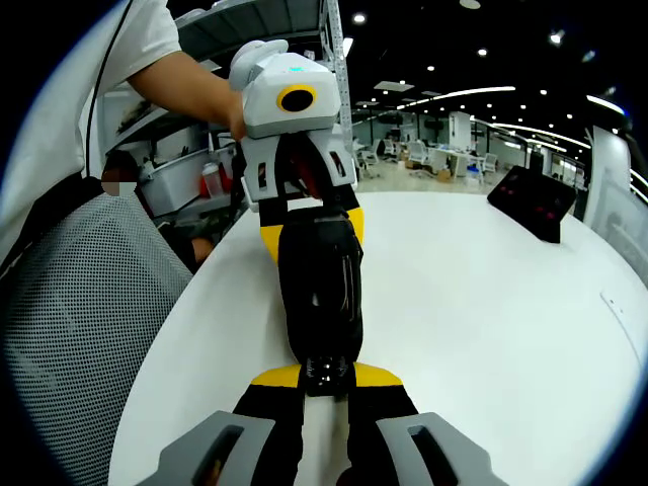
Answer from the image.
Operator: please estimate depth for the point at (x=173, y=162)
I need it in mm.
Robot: 865 millimetres
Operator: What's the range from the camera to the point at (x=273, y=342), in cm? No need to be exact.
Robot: 16 centimetres
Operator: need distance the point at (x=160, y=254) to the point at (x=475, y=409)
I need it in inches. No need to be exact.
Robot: 14 inches
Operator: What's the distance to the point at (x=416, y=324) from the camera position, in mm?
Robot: 159 millimetres
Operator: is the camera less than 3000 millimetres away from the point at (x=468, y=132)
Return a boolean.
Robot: false
